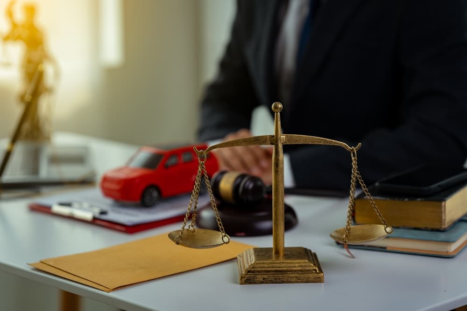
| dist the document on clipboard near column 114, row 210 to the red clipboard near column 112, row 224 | 0.051 m |
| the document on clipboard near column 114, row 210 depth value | 0.963 m |
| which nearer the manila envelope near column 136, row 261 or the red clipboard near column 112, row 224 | the manila envelope |
